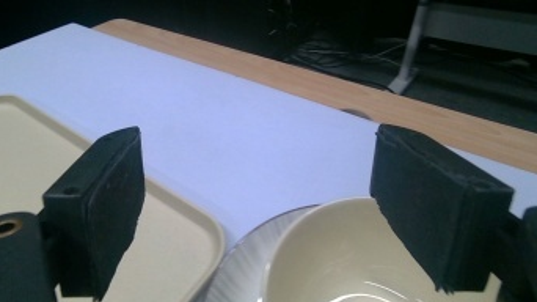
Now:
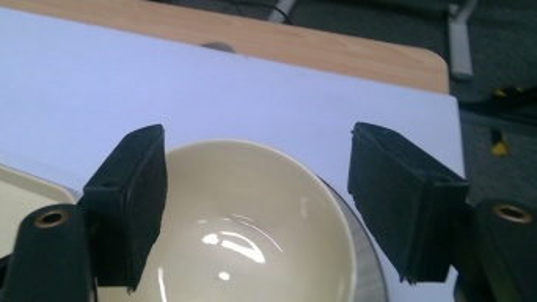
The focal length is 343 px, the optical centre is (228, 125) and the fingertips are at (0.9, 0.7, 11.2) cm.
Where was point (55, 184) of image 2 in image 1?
[205, 212]
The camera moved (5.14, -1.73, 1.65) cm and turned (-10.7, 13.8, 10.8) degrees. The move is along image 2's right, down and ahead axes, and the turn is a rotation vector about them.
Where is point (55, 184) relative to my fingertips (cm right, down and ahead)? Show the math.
In image 1: (205, 212)
Lens distortion: small
Without the rotation = (205, 212) rotated by (10.7, -13.8, -10.8) degrees = (133, 159)
Shift in x = 133 - 55 = 78 px
Pixels from centre = 133 - 228 = -95 px
Depth = (focal length × move right - pixels from centre × move ahead) / shift = (343 × 5.14 - (-95) × 1.65) / 78 = (1763.02 - (-156.75)) / 78 = 1919.77 / 78 = 24.6 cm
Right of the camera = (x - centre x) × depth / focal length = (55 - 228) × 24.6 / 343 = -12.4 cm
Down from the camera = (y - centre y) × depth / focal length = (184 - 125) × 24.6 / 343 = 4.2 cm
Offset = (right, down, depth) - fingertips = (-12.4, 4.2, 24.6) - (0.9, 0.7, 11.2) = (-13.3, 3.5, 13.4) cm
If I closed now, would that point be between the fingertips? no
